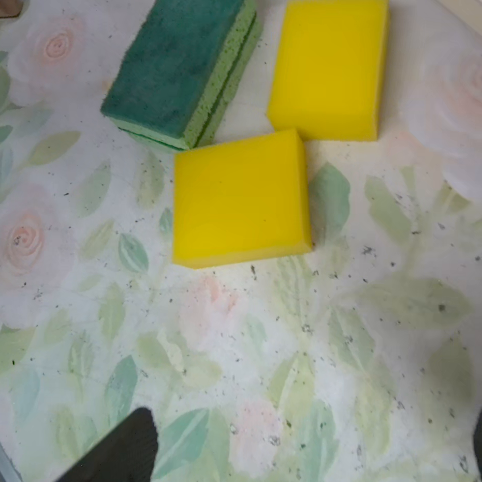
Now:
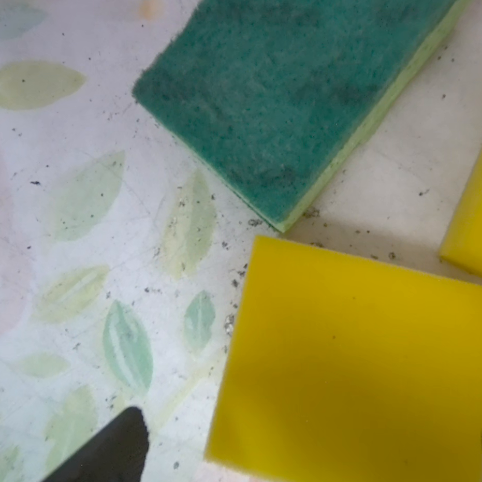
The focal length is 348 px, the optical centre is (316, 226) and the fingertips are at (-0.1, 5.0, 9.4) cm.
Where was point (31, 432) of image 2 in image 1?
[90, 319]
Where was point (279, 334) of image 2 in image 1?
[197, 193]
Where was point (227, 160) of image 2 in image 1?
[147, 118]
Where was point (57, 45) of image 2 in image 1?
[63, 122]
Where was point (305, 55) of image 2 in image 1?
[172, 62]
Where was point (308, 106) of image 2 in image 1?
[178, 82]
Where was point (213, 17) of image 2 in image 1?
[129, 64]
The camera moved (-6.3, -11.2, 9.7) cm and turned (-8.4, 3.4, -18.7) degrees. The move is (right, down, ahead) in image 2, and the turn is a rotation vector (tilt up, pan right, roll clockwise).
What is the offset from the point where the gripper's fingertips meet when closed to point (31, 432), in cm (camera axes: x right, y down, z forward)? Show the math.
Same point in image 1: (90, 319)
Lens distortion: small
With the camera's turn undone = (90, 319) rotated by (8.4, -3.4, 18.7) degrees = (52, 188)
Shift in y = 188 - 432 = -244 px
Pixels from centre = 188 - 226 = -38 px
Depth = (focal length * move down - pixels from centre * move ahead) / shift = (348 * (-11.2) - (-38) * 9.7) / (-244) = (-3897.6 - (-368.6)) / (-244) = -3529 / (-244) = 14.5 cm
Right of the camera: about -12.0 cm
Down from the camera: about 8.0 cm
Offset = (right, down, depth) - fingertips = (-12.0, 8.0, 14.5) - (-0.1, 5.0, 9.4) = (-11.9, 3.0, 5.1) cm
Between the fingers? no
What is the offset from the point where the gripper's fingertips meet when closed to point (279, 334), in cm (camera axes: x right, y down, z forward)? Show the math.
Same point in image 1: (197, 193)
Lens distortion: small
With the camera's turn undone = (197, 193) rotated by (8.4, -3.4, 18.7) degrees = (196, 98)
Shift in y = 98 - 334 = -236 px
Pixels from centre = 98 - 226 = -128 px
Depth = (focal length * move down - pixels from centre * move ahead) / shift = (348 * (-11.2) - (-128) * 9.7) / (-236) = (-3897.6 - (-1241.6)) / (-236) = -2656 / (-236) = 11.3 cm
Right of the camera: about -1.2 cm
Down from the camera: about 3.3 cm
Offset = (right, down, depth) - fingertips = (-1.2, 3.3, 11.3) - (-0.1, 5.0, 9.4) = (-1.1, -1.7, 1.9) cm
Between the fingers? no
